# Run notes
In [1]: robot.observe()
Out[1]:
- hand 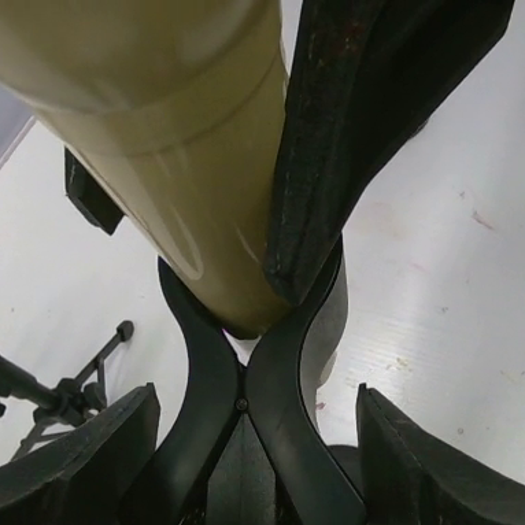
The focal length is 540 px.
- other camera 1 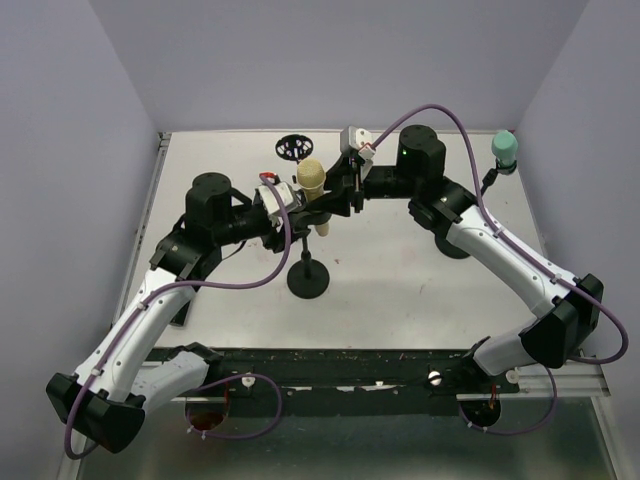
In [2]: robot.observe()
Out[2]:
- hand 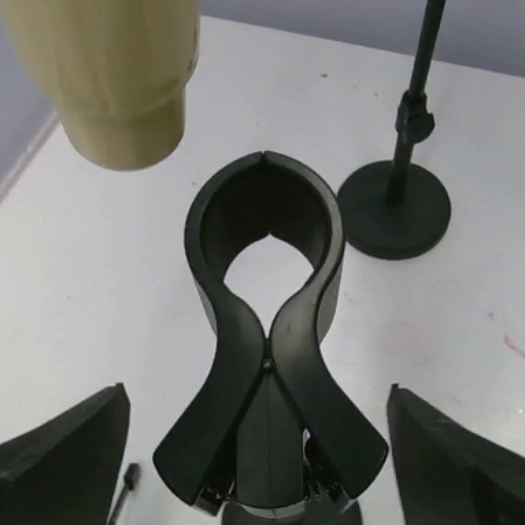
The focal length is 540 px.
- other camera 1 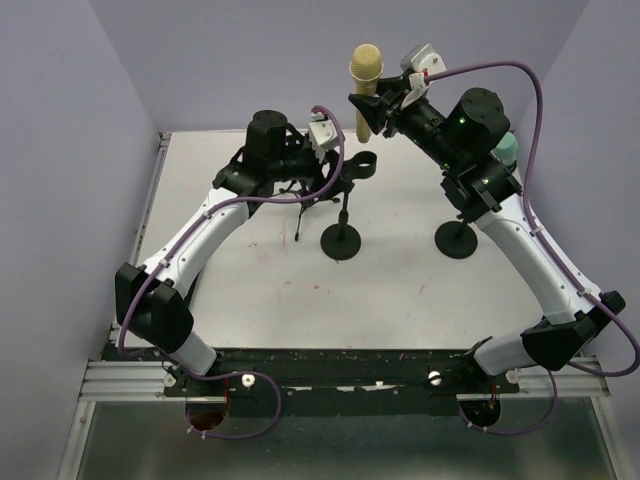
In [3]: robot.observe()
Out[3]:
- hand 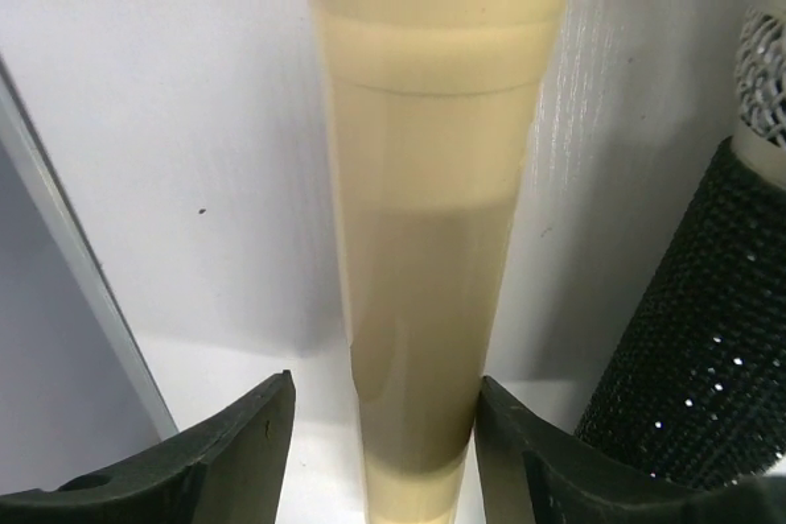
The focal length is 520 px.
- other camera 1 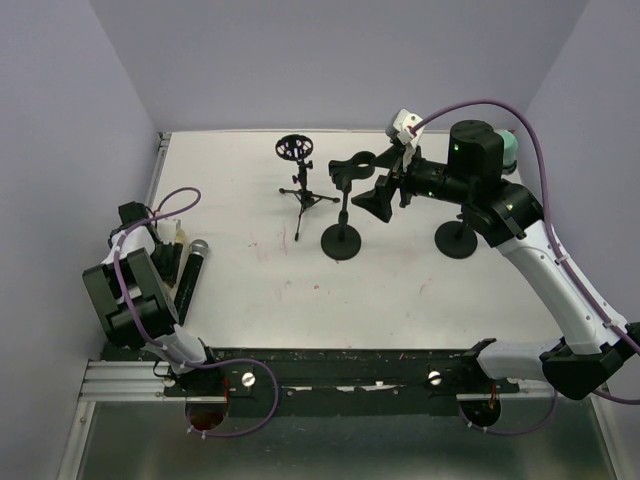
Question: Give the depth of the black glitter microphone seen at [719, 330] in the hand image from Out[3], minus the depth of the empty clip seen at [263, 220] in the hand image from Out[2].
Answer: -0.069m

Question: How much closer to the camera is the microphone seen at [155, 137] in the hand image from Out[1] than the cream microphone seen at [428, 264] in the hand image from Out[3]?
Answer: 0.026m

